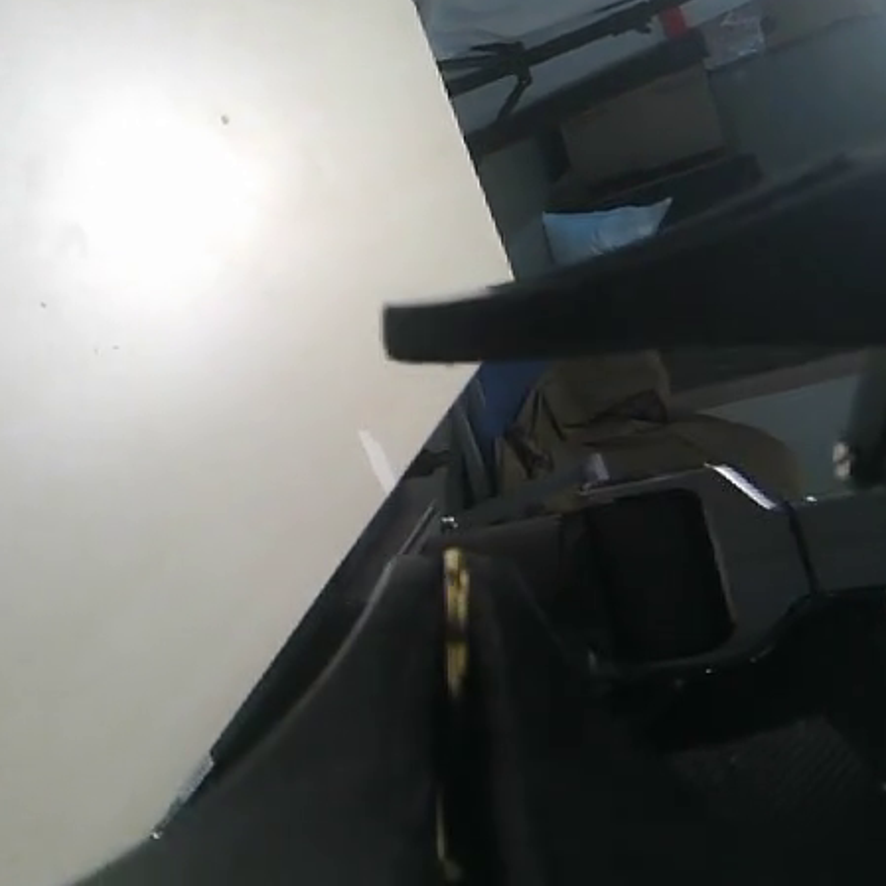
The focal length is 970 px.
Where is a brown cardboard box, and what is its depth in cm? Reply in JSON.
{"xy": [658, 125], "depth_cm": 342.2}
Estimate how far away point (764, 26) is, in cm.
330.0
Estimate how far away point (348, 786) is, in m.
0.069
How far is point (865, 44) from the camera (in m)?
3.225
